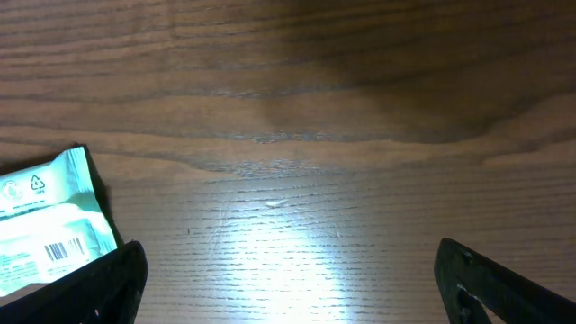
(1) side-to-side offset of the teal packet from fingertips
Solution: 14.4 centimetres to the left
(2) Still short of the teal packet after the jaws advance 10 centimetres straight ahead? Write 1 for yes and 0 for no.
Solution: 0
